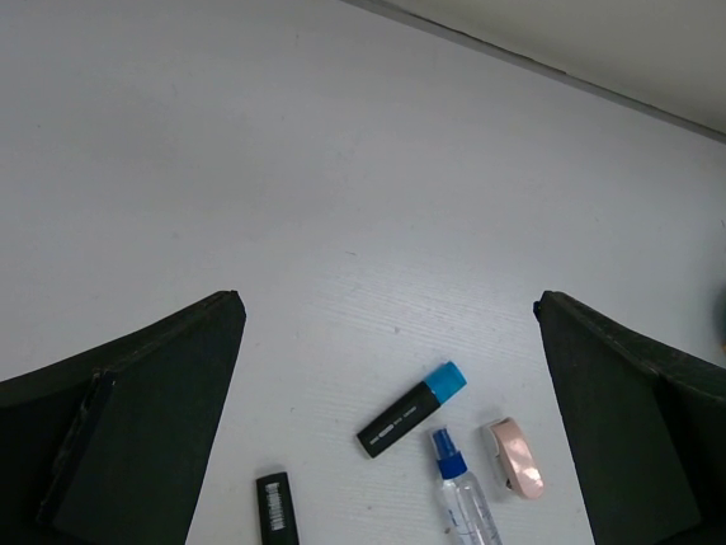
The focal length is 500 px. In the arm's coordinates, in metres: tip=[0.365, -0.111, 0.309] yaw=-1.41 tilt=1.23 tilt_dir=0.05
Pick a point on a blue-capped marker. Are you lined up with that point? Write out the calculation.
Blue-capped marker: at (441, 385)
Going straight down, the gripper lands at: (303, 375)
Gap right in the image: about 0.117 m
Gap up in the image: about -0.008 m
Image right, in the arm's axes = (cos(yaw), sin(yaw)) = (cos(-1.41), sin(-1.41)) = (0.160, -0.987)
Image up, in the arm's axes = (-sin(yaw), cos(yaw)) = (0.987, 0.160)
Move = gap right * image right + gap up * image up = 0.117 * (0.160, -0.987) + (-0.008) * (0.987, 0.160) = (0.011, -0.117) m
Goal = tip + move = (0.365, -0.111) + (0.011, -0.117) = (0.376, -0.228) m
Length of the move = sqrt(0.011^2 + (-0.117)^2) = 0.118 m
Lined up (within 0.02 m)? 0.118 >= 0.02, so no
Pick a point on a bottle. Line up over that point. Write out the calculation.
Bottle: at (461, 493)
Going straight down, the gripper lands at: (303, 375)
Gap right in the image: about 0.134 m
Gap up in the image: about -0.096 m
Image right, in the arm's axes = (cos(yaw), sin(yaw)) = (cos(-1.41), sin(-1.41)) = (0.160, -0.987)
Image up, in the arm's axes = (-sin(yaw), cos(yaw)) = (0.987, 0.160)
Move = gap right * image right + gap up * image up = 0.134 * (0.160, -0.987) + (-0.096) * (0.987, 0.160) = (-0.073, -0.148) m
Goal = tip + move = (0.365, -0.111) + (-0.073, -0.148) = (0.292, -0.259) m
Length of the move = sqrt((-0.073)^2 + (-0.148)^2) = 0.165 m
Lined up to begin with (within 0.02 m)? 0.165 >= 0.02, so no
